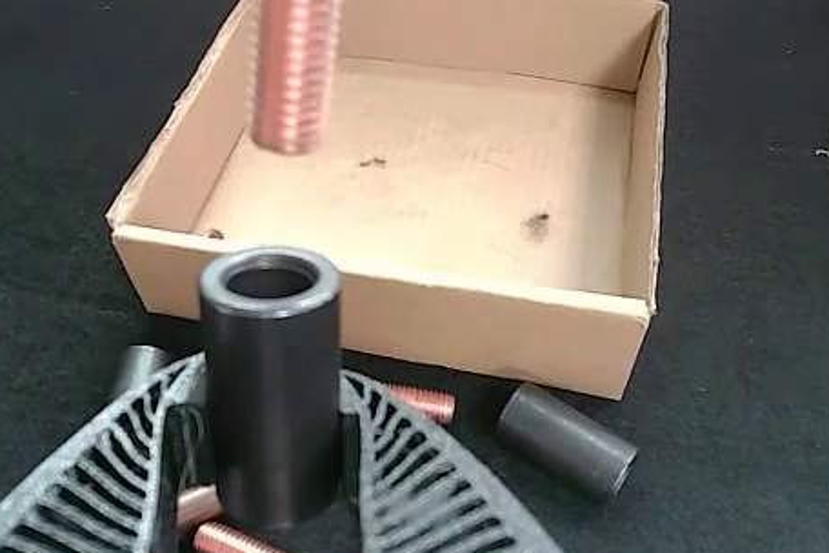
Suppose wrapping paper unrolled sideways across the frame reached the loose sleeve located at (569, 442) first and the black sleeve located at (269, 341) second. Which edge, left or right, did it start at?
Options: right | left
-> right
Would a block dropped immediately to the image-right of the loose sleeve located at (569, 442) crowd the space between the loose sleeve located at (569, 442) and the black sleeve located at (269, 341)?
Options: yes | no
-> no
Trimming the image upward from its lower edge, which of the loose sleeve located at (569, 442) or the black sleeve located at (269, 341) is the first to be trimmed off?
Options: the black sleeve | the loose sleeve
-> the loose sleeve
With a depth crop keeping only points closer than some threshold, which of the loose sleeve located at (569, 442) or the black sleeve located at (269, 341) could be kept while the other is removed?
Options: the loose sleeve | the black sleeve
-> the black sleeve
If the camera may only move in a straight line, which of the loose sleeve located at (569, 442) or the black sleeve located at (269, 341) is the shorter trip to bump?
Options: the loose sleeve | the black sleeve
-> the black sleeve
